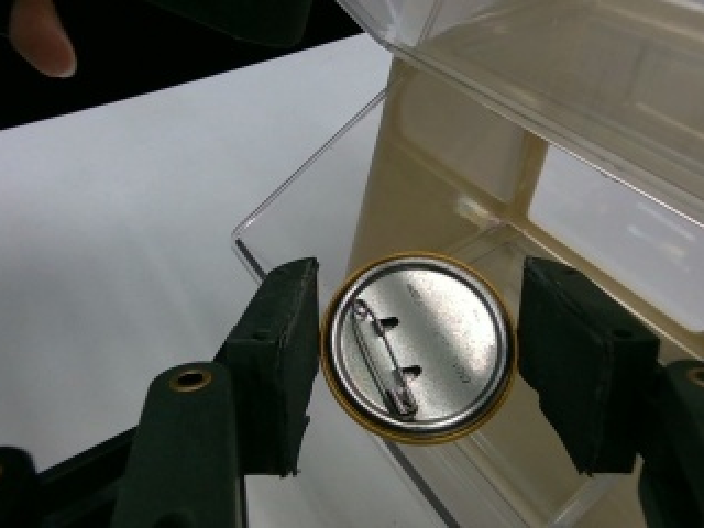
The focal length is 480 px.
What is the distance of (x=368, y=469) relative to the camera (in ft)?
0.62

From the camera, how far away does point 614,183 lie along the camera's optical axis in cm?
31.7

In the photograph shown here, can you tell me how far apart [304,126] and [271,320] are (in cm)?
32.5

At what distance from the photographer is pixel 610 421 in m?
0.07

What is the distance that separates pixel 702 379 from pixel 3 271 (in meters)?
0.32

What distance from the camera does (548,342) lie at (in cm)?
8.2

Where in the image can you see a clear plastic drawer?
[491,271]

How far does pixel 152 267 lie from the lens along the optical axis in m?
0.27

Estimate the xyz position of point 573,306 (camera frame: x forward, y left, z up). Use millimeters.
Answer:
(76, -36, -7)

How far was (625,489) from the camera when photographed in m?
0.18

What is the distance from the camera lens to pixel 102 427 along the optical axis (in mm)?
207

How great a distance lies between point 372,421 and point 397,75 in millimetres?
132

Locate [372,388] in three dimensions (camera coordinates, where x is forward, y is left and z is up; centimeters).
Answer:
(8.3, -0.4, -2.2)

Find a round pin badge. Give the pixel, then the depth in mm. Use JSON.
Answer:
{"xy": [419, 348], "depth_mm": 87}

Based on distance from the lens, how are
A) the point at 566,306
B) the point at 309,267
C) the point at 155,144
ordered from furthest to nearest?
the point at 155,144
the point at 309,267
the point at 566,306

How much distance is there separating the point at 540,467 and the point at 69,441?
7.53 inches

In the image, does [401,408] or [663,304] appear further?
[663,304]

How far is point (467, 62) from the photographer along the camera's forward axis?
153mm

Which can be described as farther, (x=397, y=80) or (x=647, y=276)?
(x=647, y=276)
